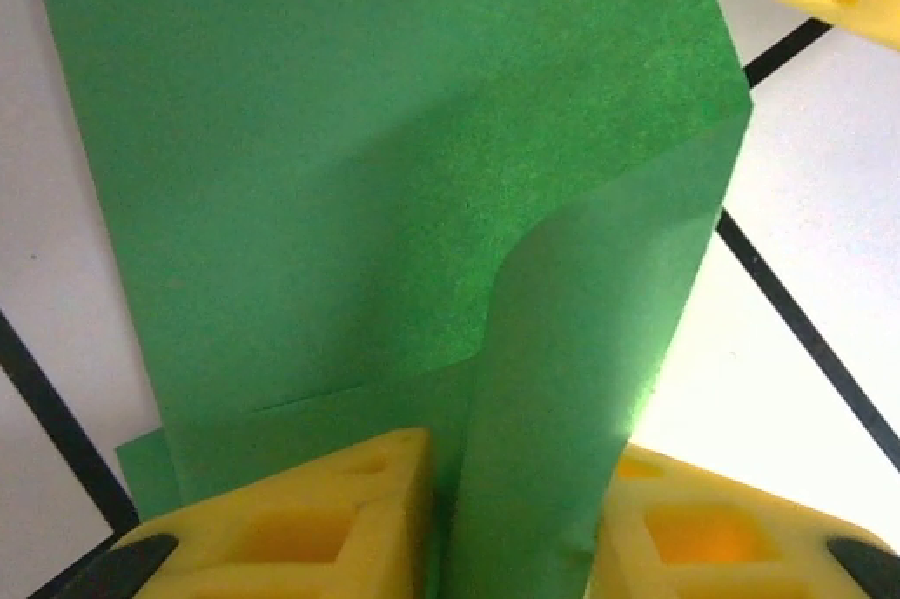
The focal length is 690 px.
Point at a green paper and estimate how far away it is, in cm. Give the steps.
Position in the image: (409, 94)
Opposite edges: (105, 212), (716, 212)
Size in the image = 716 - 105 = 611 px
Actual size ≈ 9.7 cm
Depth = focal length × actual size / size in the image = 690 × 9.7 / 611 = 11.0 cm
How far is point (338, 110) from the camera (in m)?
0.108
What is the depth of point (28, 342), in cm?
9.6
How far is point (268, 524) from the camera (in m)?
0.070
